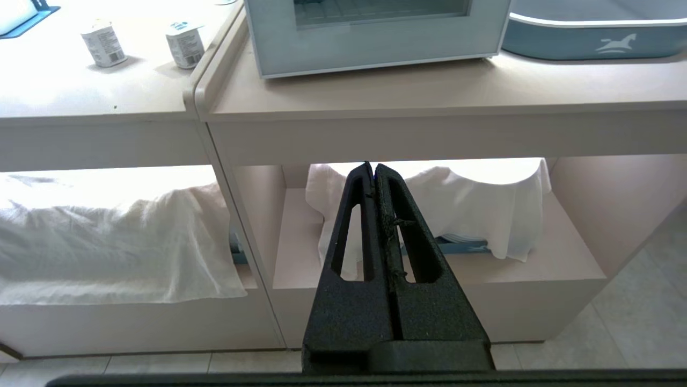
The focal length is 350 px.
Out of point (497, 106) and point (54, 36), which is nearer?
point (497, 106)

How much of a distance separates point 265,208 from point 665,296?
1.457 metres

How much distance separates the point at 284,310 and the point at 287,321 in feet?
0.196

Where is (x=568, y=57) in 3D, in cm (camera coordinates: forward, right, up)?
(56.7, 36.5, 22.3)

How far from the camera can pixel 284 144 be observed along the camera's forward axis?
0.517 metres

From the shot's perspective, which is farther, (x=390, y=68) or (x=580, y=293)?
(x=580, y=293)

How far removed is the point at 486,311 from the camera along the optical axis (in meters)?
0.953

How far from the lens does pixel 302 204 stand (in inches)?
39.81

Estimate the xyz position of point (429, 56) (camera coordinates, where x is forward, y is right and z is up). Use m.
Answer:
(0.534, 0.128, 0.210)

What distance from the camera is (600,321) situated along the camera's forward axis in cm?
117.8

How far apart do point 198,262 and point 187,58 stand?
460 mm

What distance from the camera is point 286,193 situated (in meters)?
1.042

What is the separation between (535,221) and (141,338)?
1.123 meters

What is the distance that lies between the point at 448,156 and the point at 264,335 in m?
0.782

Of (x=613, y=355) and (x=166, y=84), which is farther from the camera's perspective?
(x=613, y=355)

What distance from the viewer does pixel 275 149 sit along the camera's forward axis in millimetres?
525

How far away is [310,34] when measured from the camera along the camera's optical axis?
482mm

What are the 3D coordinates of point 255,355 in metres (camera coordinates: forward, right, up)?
(1.097, -0.283, -0.508)

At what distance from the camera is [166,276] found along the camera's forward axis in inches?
32.54

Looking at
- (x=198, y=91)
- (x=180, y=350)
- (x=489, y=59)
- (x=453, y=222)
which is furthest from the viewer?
(x=180, y=350)

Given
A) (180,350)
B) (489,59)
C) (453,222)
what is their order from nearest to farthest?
(489,59) < (453,222) < (180,350)

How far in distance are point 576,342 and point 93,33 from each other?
1.487m

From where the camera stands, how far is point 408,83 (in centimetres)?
52.3
